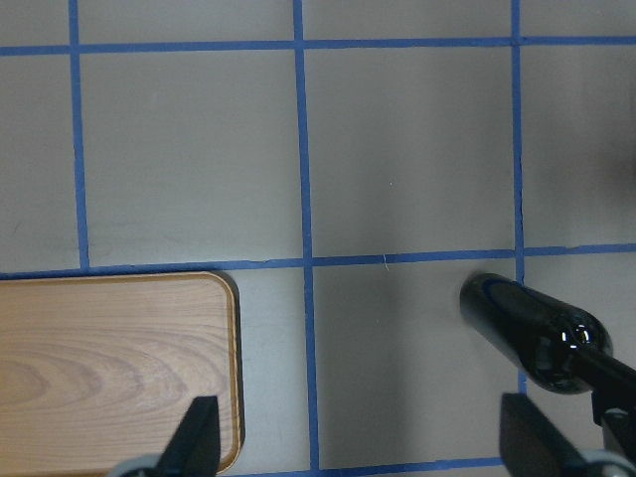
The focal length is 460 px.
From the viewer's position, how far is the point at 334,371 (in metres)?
0.516

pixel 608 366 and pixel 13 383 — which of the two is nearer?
pixel 608 366

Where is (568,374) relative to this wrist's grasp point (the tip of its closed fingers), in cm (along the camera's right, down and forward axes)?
(17.3, 4.3, 18.4)

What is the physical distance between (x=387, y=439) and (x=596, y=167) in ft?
1.288

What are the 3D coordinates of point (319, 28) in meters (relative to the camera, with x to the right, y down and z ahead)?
(-0.001, -0.234, 0.508)

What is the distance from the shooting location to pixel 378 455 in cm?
52.1

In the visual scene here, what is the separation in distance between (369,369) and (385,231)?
0.513 ft

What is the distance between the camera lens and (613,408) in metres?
0.287

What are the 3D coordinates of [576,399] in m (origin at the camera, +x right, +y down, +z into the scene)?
(0.296, 0.185, 0.532)

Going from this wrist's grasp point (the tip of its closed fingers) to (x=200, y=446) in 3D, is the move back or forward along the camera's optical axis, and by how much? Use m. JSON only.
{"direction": "back", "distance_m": 0.034}

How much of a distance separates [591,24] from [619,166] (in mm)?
166

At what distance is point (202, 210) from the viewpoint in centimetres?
50.5

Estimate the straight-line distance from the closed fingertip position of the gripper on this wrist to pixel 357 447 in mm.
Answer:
401

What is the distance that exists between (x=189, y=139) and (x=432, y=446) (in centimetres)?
43.9

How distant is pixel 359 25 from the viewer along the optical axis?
510 mm

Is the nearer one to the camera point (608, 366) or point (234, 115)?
point (608, 366)

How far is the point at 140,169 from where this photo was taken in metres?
0.501

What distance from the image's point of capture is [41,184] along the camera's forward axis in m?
0.495

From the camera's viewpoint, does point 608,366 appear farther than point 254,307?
No

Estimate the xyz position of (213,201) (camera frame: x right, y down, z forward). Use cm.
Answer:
(-11.8, -4.3, 50.6)

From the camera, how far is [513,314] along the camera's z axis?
40.6 centimetres

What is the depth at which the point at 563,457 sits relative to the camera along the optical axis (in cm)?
11.1

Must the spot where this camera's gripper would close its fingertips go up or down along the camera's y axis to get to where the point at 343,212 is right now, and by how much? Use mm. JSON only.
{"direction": "up", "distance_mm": 89}

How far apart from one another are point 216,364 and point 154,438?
10.6 cm

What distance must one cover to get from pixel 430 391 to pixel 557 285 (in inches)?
7.45
